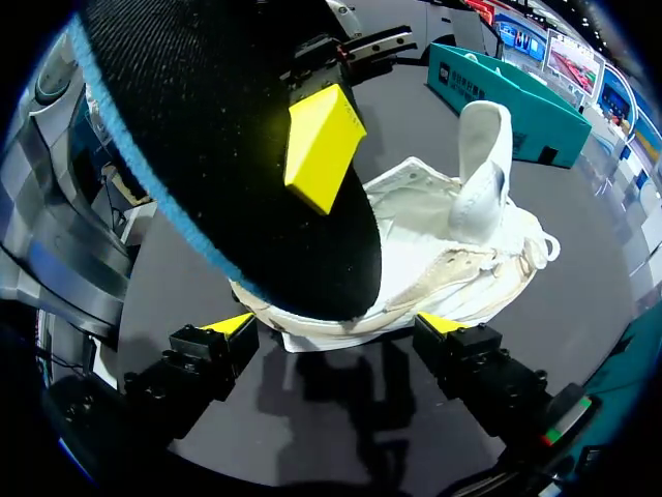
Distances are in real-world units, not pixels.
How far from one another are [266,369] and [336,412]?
7.5cm

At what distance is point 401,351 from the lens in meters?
0.17

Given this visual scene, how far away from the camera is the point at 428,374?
151 mm

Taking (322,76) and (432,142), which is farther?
(432,142)

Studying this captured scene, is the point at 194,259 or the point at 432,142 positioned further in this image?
the point at 432,142

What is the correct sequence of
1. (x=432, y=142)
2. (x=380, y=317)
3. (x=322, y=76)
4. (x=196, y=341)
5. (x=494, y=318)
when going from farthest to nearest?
(x=432, y=142) > (x=494, y=318) > (x=380, y=317) > (x=322, y=76) > (x=196, y=341)

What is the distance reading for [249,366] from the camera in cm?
16.9

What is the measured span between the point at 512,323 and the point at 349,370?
0.17m

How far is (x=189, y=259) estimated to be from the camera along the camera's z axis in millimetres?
240

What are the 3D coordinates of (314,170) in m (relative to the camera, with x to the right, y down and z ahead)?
(-0.006, -0.020, 0.064)

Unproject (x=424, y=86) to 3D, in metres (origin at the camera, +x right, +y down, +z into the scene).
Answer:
(0.253, -0.430, 0.476)

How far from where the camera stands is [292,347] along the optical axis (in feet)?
0.54

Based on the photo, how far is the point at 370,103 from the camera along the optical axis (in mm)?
413

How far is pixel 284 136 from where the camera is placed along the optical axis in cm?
6.6

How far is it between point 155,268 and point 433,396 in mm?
373

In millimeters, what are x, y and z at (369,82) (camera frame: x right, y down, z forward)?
(96, -437, 499)

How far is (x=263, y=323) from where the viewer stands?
192 mm

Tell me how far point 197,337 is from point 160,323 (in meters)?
0.22

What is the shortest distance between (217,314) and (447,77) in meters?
0.62

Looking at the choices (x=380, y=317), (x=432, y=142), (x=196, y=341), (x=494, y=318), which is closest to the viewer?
(x=196, y=341)

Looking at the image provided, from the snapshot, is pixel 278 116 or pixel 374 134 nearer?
pixel 278 116

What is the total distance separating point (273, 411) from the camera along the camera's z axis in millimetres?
145

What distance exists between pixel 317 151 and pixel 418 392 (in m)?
0.19
